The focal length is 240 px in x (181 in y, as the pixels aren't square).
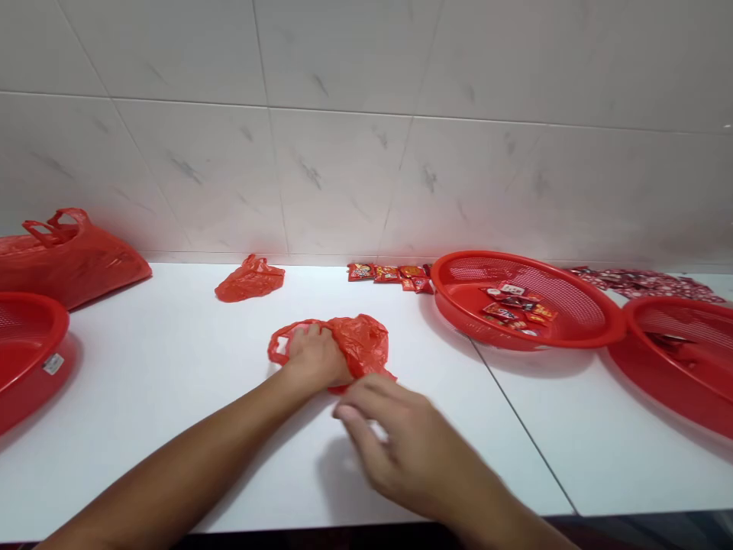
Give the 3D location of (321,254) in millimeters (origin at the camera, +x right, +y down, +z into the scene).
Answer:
(-129, -75, 667)

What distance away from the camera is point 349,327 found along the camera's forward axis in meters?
0.39

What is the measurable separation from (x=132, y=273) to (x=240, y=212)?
0.33 meters

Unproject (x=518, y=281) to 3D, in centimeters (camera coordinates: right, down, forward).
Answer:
(40.9, 2.3, 70.4)

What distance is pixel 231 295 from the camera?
1.737 ft

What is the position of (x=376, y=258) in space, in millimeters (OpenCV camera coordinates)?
(24, -64, 709)

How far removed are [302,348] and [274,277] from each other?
1.000ft

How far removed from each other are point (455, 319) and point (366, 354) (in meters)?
0.29

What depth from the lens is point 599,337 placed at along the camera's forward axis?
46.2cm

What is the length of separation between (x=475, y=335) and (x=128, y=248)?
0.82 meters

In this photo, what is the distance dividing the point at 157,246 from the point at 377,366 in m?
0.67

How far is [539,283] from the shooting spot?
698 millimetres

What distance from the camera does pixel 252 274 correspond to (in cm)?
53.8

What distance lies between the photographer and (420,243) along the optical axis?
0.69m

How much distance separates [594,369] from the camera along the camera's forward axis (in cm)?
52.4

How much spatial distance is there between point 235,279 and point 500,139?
650 mm

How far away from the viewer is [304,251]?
646 millimetres

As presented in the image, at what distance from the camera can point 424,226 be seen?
0.64 m
